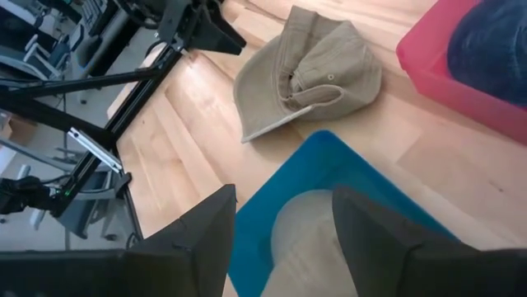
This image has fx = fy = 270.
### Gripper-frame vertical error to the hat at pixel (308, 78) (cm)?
1.9 cm up.

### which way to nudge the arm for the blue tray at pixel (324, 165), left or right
Right.

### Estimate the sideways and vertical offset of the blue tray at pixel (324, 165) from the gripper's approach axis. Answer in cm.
6.4 cm right; 7.1 cm down.

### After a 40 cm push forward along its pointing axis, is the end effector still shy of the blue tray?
No.

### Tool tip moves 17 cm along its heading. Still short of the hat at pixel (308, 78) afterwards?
Yes.

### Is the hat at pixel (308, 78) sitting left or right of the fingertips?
Right.

